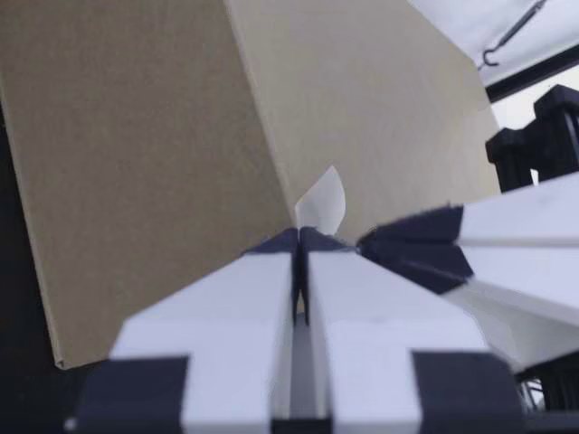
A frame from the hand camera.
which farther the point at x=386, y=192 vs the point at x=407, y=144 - The point at x=407, y=144
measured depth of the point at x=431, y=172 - 12 inches
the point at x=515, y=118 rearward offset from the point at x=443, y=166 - 15 inches
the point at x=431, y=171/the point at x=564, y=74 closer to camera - The point at x=431, y=171
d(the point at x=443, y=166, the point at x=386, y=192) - 4 inches
